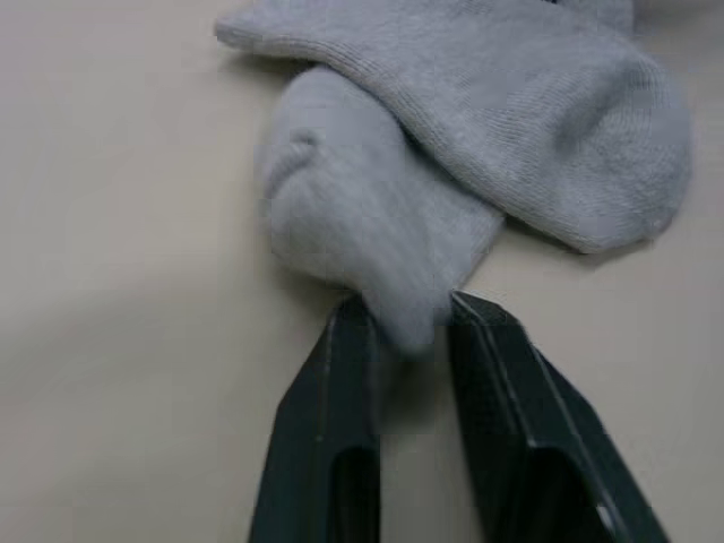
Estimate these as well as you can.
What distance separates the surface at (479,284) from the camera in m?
0.102 m
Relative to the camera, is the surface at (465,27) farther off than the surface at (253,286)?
Yes
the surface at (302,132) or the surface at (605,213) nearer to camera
The surface at (302,132)
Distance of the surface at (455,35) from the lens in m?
0.119 m
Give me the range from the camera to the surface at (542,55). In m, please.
0.120 m
